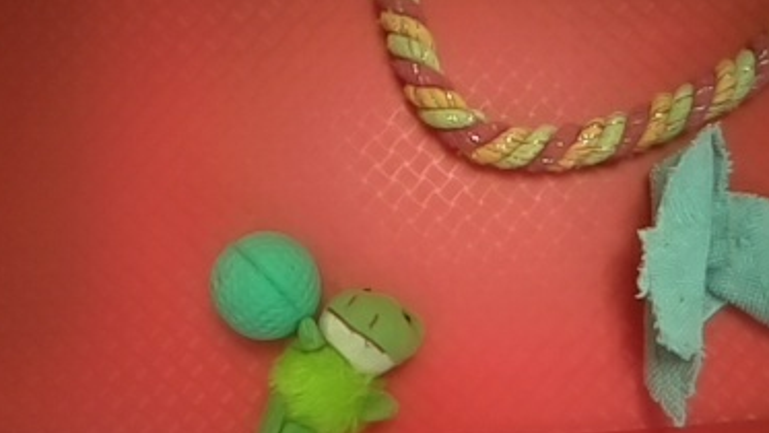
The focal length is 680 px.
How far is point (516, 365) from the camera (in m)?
0.262
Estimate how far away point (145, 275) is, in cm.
26.4
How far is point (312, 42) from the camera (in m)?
0.269
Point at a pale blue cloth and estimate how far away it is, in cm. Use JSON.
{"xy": [722, 267], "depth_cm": 25.8}
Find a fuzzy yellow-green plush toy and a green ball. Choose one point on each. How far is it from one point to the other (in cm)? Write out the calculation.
Fuzzy yellow-green plush toy: pixel (335, 380), depth ~ 24.1 cm
Green ball: pixel (262, 285), depth ~ 23.7 cm
Offset in the image plane ~ 4.1 cm
Depth offset = 24.1 - 23.7 = 0.4 cm
Straight-line distance = sqrt(offset in the image plane**2 + depth offset**2) = sqrt(4.1**2 + 0.4**2) = 4.1 cm
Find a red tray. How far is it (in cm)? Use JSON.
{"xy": [118, 34], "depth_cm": 26.9}
